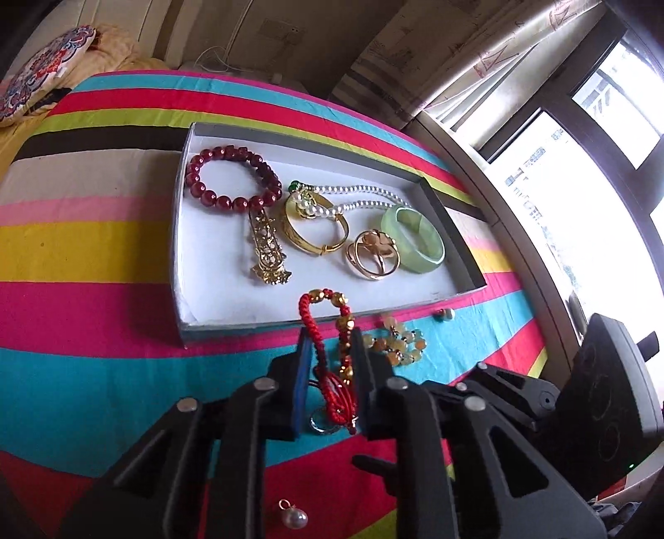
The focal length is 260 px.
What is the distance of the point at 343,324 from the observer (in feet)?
0.42

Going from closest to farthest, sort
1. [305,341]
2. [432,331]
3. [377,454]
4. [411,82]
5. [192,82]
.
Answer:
[305,341] → [377,454] → [432,331] → [192,82] → [411,82]

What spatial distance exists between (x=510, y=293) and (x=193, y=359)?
47.1cm

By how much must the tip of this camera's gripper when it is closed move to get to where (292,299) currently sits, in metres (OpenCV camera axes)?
(-0.024, -0.018, 0.031)

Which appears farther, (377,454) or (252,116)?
(252,116)

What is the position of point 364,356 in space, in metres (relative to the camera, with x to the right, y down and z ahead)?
(0.013, 0.032, 0.096)

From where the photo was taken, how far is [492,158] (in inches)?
32.55

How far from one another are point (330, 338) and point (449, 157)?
64.7cm

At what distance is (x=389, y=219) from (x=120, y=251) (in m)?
0.22

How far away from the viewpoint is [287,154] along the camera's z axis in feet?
0.74

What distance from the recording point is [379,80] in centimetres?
67.6

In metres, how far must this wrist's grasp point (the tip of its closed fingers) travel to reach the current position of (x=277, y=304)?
0.04

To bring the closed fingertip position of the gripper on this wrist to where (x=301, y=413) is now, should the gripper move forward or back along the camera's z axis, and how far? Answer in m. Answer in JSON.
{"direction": "back", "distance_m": 0.055}

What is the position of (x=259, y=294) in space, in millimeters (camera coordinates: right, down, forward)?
(-43, 13, 152)

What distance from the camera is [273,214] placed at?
18.6 centimetres

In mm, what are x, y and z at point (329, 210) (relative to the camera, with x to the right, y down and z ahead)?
(-1, -52, 209)

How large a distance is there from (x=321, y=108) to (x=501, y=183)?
0.64 meters

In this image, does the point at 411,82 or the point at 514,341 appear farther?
the point at 411,82

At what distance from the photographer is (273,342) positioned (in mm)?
144

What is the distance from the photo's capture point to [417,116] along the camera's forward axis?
65.9cm

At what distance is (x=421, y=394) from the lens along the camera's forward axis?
70 mm

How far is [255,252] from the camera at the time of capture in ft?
0.54

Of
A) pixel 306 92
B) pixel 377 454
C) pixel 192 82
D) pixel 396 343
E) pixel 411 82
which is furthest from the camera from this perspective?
pixel 306 92

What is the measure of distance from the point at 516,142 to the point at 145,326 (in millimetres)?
1219

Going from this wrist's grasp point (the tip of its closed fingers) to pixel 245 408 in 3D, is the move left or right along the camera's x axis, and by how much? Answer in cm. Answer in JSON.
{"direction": "left", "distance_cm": 2.5}

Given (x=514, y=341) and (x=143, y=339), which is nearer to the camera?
(x=143, y=339)

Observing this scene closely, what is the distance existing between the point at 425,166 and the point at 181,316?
51.4cm
